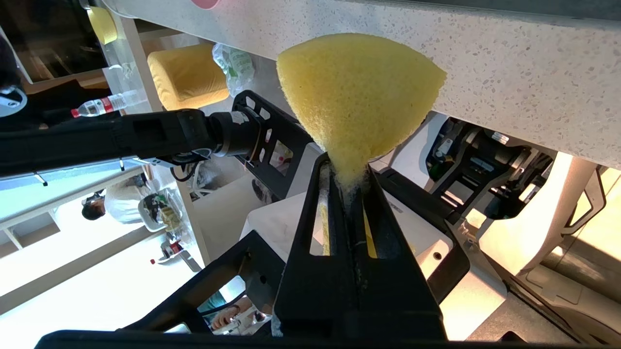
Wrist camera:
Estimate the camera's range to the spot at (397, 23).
0.33 m
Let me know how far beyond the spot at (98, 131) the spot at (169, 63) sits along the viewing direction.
1.53 m
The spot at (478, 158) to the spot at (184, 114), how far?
0.84 m
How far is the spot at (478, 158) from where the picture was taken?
0.95 m
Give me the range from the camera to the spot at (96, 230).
3.59 m
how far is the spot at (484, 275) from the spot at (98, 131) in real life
0.55 m
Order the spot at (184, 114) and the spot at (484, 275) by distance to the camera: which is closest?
the spot at (484, 275)
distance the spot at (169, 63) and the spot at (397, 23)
1.99 m
